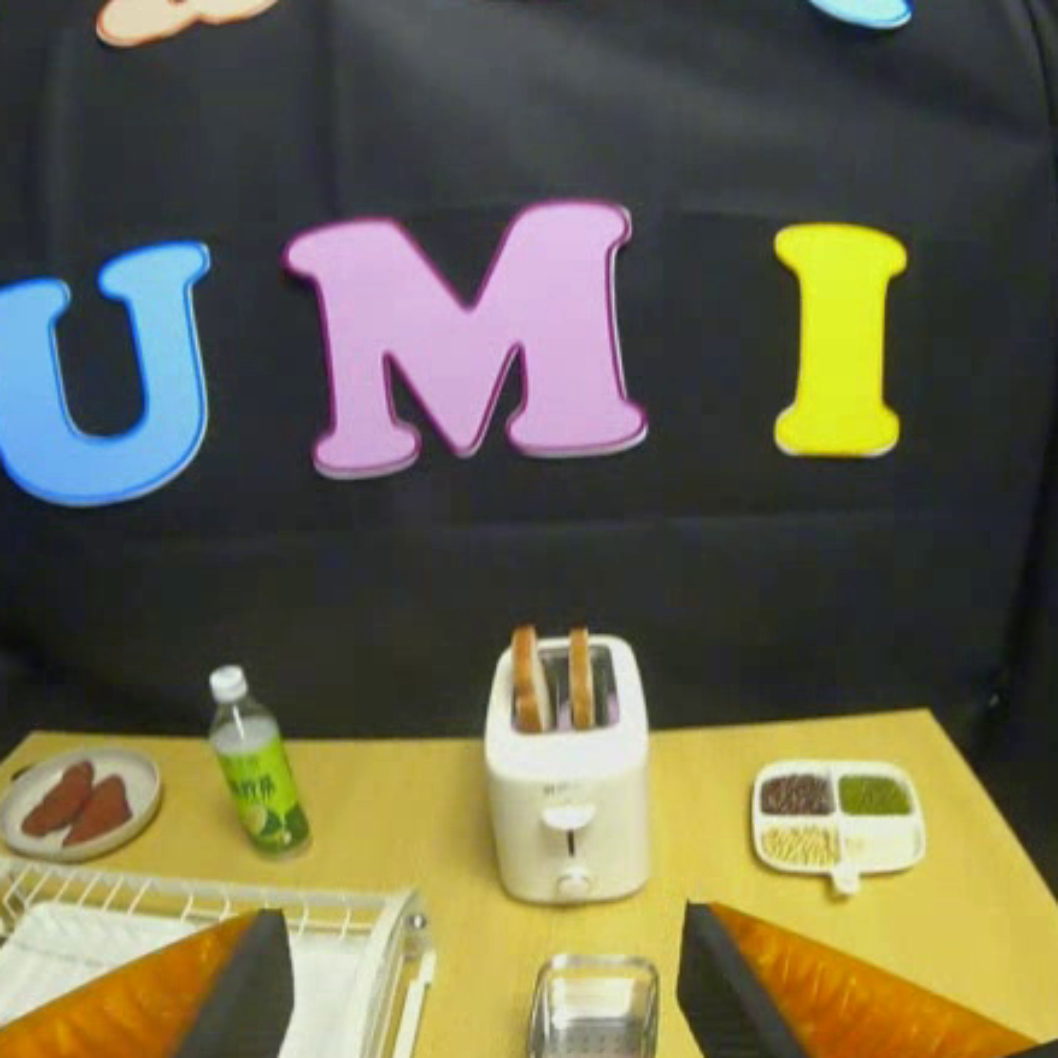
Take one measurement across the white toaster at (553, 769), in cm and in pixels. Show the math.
Physical span ≈ 10.6 cm
Edges: (488, 771), (644, 768)
Span in pixels = sqrt((644 - 488)^2 + (771 - 768)^2) = 156 px
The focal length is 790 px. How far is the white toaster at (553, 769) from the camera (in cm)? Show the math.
Depth = focal length * physical span / span in pixels = 790 * 10.6 / 156 = 53.7 cm
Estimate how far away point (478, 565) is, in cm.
81.9
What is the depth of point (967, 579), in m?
0.835
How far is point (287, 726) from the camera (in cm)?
89.6
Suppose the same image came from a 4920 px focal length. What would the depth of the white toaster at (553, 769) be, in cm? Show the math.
Depth = focal length * physical span / span in pixels = 4920 * 10.6 / 156 = 334.3 cm
